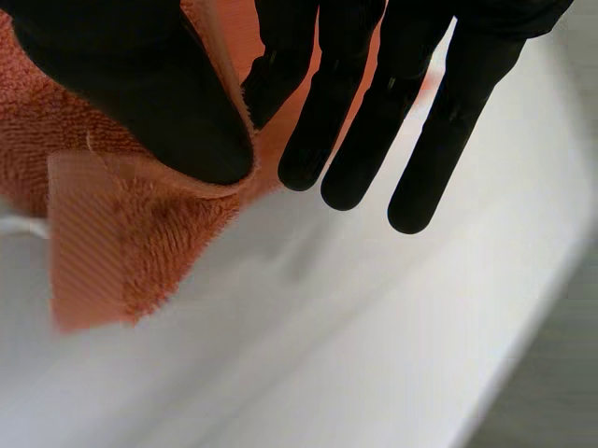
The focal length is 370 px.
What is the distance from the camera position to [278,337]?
201mm

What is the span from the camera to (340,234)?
23.2 centimetres

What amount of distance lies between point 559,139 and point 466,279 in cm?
32.7

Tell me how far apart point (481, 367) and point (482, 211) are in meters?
0.14

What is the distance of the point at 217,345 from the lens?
0.592 feet

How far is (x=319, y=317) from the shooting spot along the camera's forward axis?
0.22 m

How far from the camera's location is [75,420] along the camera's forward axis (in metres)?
0.14

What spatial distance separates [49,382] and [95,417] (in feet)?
0.08

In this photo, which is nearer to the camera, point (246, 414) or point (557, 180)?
point (246, 414)

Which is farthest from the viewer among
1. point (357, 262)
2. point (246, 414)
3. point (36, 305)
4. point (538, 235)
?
point (538, 235)

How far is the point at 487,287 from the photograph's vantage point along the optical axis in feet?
1.04

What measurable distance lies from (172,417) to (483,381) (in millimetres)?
253

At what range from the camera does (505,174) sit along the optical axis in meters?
0.38

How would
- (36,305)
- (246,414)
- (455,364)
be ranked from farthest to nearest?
(455,364) > (246,414) > (36,305)

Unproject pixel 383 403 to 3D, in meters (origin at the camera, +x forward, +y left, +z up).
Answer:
(0.241, -0.058, -0.120)

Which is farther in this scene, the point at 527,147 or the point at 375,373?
the point at 527,147

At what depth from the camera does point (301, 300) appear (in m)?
0.21

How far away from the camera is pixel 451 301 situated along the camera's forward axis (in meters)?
0.29

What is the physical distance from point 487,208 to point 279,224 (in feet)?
0.76

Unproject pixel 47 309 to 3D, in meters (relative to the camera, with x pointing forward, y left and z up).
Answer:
(0.140, 0.095, -0.034)

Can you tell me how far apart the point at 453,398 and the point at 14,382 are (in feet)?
0.91

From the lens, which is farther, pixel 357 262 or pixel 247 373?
pixel 357 262

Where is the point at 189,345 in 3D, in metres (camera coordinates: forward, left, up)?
(0.172, 0.050, -0.059)
